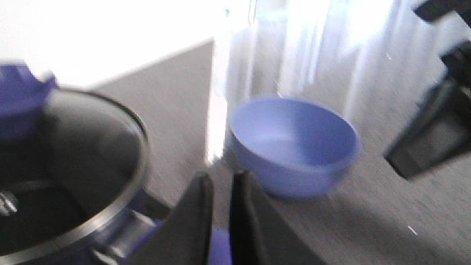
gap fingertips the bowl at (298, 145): 409 mm
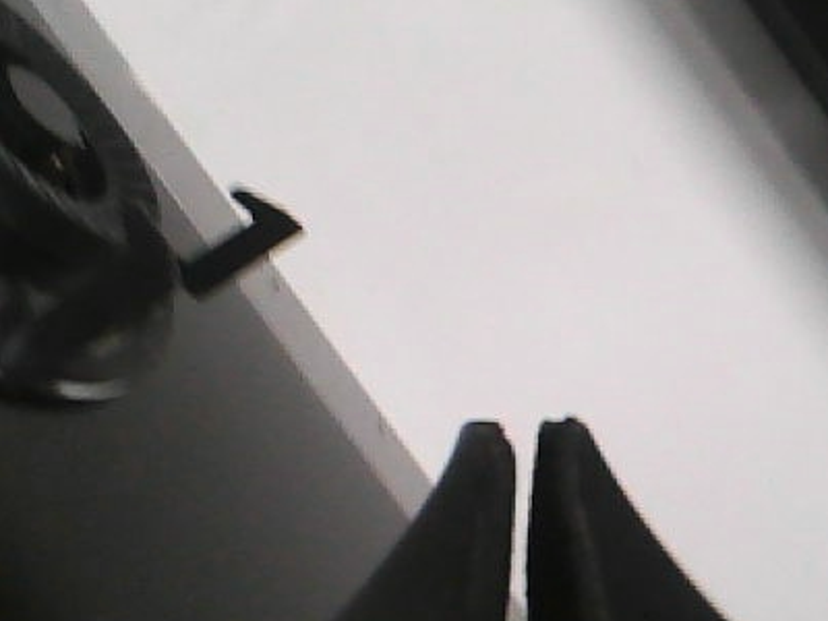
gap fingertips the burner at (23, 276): 225 mm
